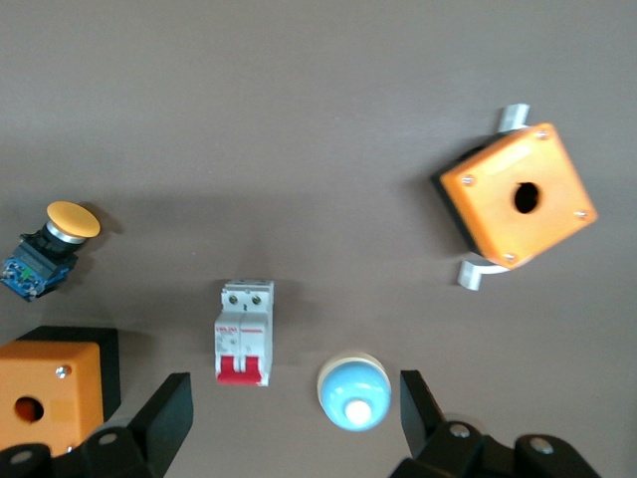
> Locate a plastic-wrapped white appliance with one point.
I can't see the plastic-wrapped white appliance here.
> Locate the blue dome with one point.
[353, 391]
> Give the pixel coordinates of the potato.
This photo doesn't show any potato.
